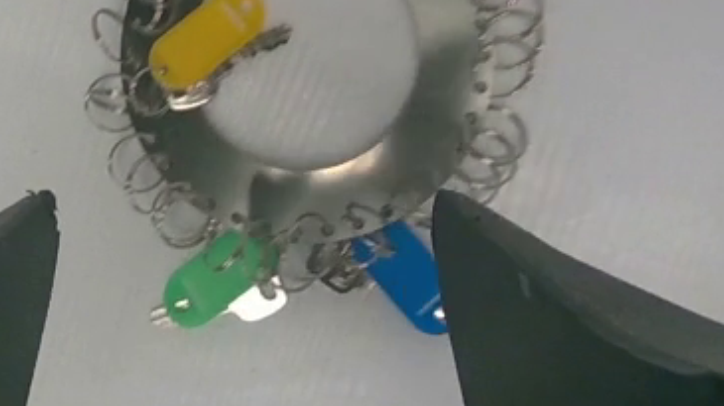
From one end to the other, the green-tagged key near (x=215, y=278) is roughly 5.2cm.
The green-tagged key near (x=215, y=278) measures 2.1cm across.
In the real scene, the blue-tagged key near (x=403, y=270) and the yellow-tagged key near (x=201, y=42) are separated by 11.1cm, point to point.
